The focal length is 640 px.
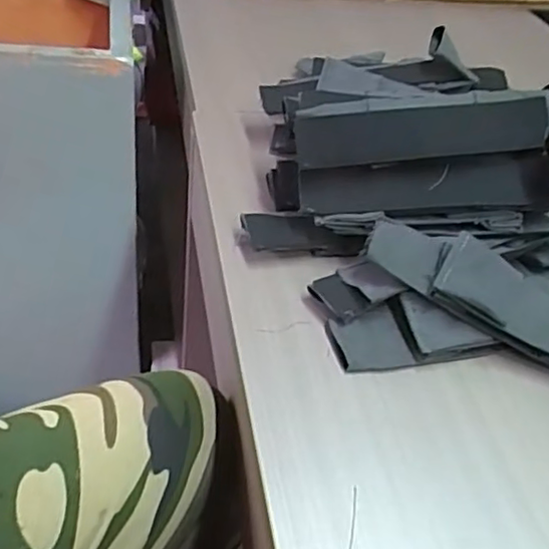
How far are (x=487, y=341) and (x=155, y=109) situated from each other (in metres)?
1.44

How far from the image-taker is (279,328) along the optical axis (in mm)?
428

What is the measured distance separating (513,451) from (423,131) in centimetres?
22.4

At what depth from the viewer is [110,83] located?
2.409 feet

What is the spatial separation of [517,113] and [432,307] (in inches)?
6.32

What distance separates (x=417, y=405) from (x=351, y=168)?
177mm

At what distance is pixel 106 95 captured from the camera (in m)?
0.74

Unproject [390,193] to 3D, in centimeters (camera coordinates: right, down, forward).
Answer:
(8.5, -6.0, 46.6)

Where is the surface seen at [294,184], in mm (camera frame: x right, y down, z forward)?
(16, -70, 497)

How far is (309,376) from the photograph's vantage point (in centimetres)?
40.2

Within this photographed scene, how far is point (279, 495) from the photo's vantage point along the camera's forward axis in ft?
1.11

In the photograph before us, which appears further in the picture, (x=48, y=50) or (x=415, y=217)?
(x=48, y=50)

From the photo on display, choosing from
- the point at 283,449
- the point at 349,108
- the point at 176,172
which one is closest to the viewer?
the point at 283,449

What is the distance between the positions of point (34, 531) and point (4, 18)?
0.92 meters

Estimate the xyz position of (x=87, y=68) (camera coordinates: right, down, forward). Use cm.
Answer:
(-21.2, -23.3, 72.5)

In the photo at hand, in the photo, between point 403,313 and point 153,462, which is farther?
point 403,313

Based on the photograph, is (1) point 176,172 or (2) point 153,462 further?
(1) point 176,172

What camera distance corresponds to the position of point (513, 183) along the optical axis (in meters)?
0.46

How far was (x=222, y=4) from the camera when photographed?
960 mm

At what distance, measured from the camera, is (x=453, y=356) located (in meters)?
0.42

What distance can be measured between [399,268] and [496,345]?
3.27 inches

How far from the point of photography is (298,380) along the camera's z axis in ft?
1.31

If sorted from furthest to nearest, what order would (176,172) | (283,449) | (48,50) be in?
(176,172) > (48,50) > (283,449)
